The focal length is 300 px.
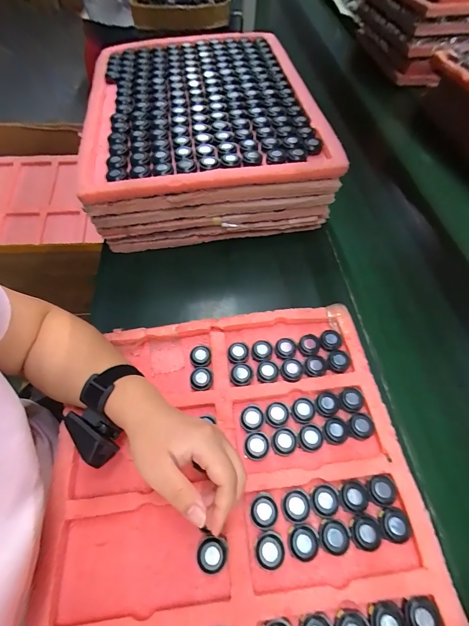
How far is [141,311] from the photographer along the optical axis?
23.51 inches

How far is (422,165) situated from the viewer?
711 mm

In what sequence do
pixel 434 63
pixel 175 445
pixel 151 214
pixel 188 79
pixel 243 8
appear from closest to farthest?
pixel 175 445, pixel 151 214, pixel 188 79, pixel 434 63, pixel 243 8

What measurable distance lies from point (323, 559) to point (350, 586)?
29mm

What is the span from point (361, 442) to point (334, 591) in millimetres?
140

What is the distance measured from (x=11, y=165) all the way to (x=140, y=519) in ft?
3.11

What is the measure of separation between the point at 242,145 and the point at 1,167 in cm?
75.6

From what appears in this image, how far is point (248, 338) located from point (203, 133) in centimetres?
32.7

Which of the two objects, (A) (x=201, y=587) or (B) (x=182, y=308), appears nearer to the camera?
(A) (x=201, y=587)

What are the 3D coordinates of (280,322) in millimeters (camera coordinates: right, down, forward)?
(65, 13, 436)

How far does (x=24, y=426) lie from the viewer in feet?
0.93

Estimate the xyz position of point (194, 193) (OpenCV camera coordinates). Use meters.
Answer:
(-0.056, -0.168, 0.428)

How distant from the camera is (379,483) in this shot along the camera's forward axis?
32.2 cm

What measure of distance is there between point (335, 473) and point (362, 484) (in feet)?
0.09

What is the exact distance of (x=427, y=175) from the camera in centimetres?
70.6

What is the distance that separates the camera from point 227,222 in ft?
1.60

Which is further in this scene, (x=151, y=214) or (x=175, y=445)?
(x=151, y=214)

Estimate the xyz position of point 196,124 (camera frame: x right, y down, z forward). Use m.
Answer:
(-0.061, -0.303, 0.490)

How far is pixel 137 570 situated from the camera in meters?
0.30

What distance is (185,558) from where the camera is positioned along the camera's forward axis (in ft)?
0.99

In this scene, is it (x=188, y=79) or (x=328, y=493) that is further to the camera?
(x=188, y=79)

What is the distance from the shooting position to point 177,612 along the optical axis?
0.896ft

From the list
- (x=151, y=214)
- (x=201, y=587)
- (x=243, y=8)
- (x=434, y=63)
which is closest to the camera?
(x=201, y=587)
